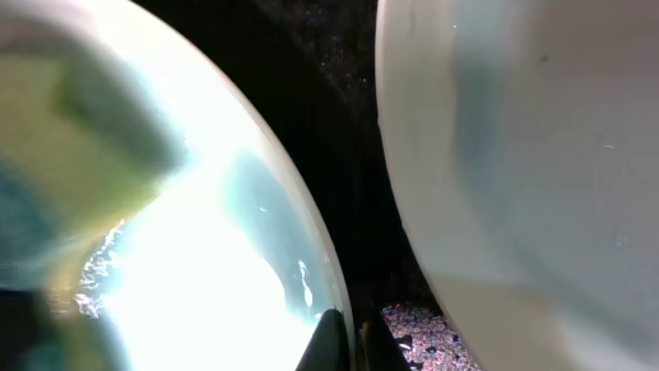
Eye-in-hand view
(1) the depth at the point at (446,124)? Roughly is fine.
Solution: 9cm.
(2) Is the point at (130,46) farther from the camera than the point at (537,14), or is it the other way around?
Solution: The point at (130,46).
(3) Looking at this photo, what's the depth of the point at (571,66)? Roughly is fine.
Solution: 8cm.
